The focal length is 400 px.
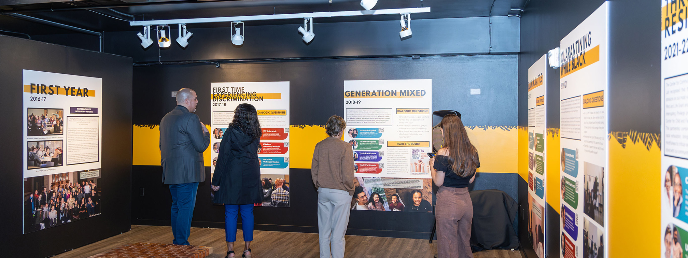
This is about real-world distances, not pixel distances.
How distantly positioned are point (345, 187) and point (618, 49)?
2415mm

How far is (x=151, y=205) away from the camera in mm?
6066

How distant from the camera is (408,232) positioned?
17.3 ft

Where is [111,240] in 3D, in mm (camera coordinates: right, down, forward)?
(-2957, 1416, 5149)

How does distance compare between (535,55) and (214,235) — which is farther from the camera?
(214,235)

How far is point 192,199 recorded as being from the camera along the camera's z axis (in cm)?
441

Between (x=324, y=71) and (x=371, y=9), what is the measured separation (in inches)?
45.2

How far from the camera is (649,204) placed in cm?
148

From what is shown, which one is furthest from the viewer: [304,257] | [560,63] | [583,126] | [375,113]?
[375,113]

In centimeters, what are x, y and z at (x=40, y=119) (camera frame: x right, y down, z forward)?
(-326, -10, 436)

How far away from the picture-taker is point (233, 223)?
4105 mm

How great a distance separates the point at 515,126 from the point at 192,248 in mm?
3900

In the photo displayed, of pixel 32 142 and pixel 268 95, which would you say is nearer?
pixel 32 142

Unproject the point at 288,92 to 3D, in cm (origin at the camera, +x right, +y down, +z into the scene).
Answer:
(-77, -51, 560)

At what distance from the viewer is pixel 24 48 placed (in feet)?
13.9

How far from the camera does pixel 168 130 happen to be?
14.1 feet

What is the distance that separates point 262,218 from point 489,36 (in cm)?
389

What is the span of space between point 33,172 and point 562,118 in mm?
5050

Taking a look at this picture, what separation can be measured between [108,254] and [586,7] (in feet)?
12.5

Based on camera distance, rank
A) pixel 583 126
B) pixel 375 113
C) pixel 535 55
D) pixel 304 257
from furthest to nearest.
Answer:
1. pixel 375 113
2. pixel 304 257
3. pixel 535 55
4. pixel 583 126

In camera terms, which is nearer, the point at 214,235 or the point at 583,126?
the point at 583,126

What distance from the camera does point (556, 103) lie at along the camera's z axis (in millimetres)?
2849

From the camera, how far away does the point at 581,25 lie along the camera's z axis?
225cm
